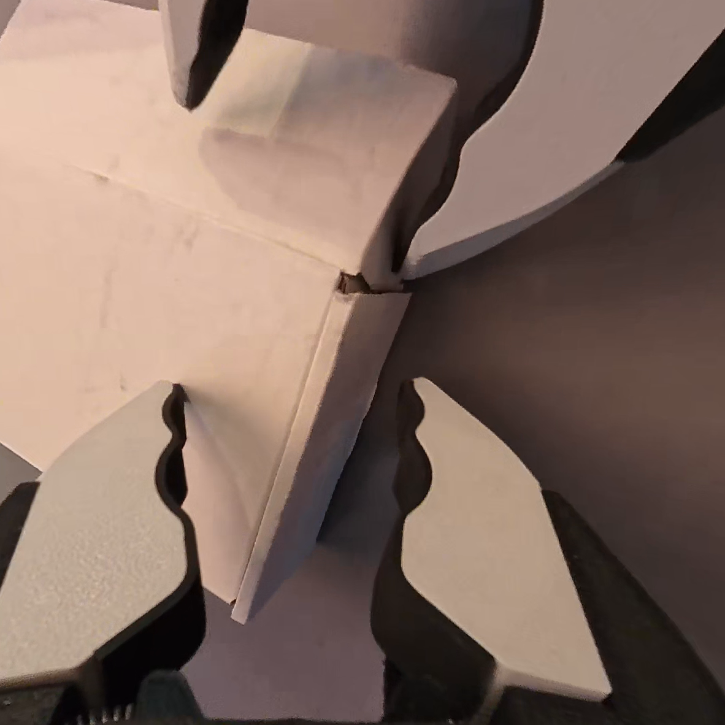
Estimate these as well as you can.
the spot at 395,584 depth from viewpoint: 7.3 cm
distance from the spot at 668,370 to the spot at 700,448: 2.2 cm
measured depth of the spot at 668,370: 14.4 cm
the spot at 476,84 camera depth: 15.3 cm
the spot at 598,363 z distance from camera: 14.9 cm
